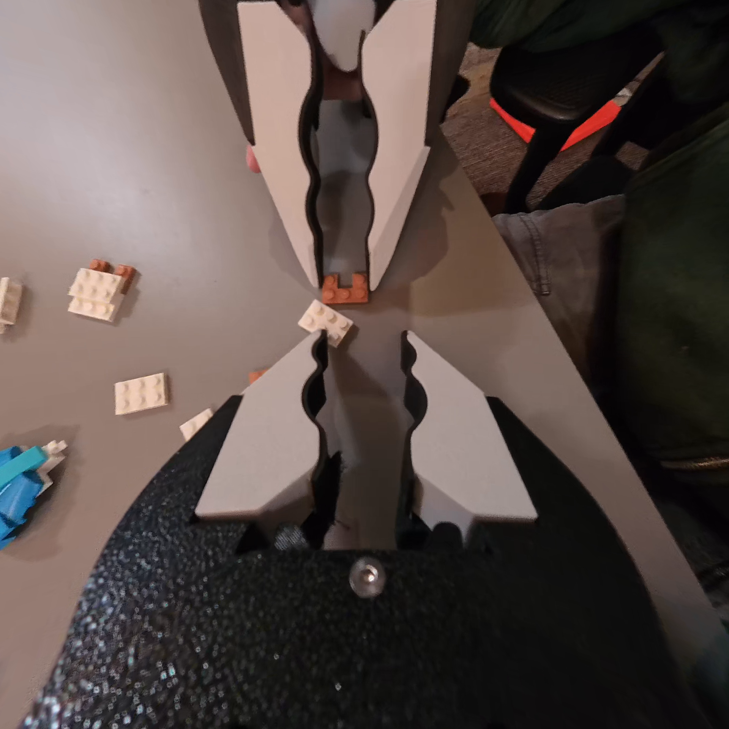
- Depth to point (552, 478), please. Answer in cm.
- Approximately 7.0 cm.
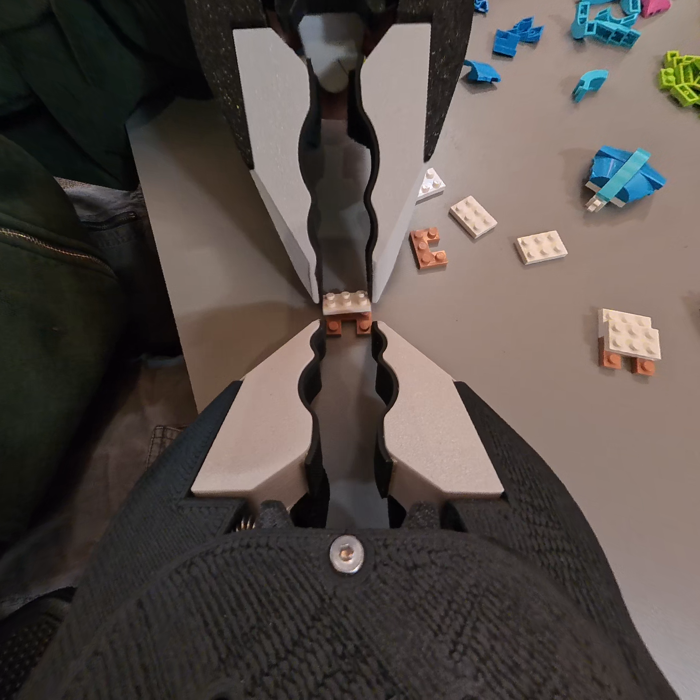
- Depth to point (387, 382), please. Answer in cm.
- Approximately 10.3 cm.
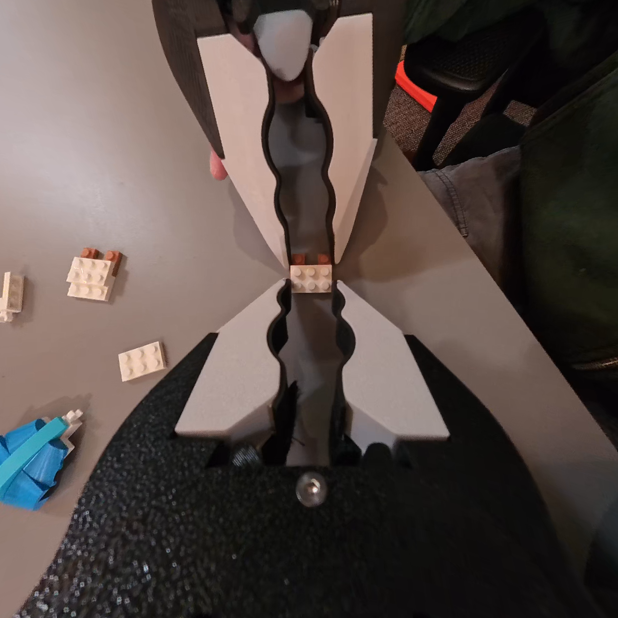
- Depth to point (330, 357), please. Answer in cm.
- Approximately 14.9 cm.
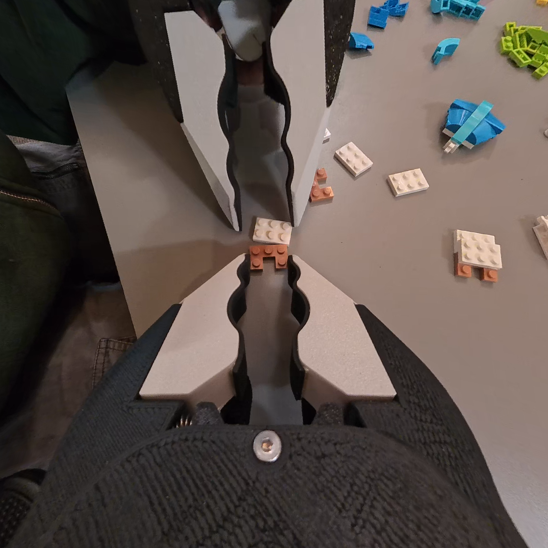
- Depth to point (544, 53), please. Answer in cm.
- Approximately 21.2 cm.
